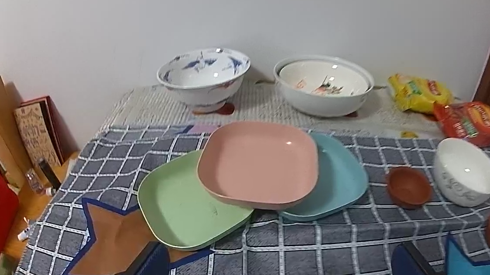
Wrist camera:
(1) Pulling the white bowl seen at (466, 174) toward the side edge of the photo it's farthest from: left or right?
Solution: left
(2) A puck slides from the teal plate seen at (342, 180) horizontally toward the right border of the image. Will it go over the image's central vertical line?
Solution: no
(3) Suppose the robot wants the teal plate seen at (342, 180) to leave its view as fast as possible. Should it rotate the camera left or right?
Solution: left
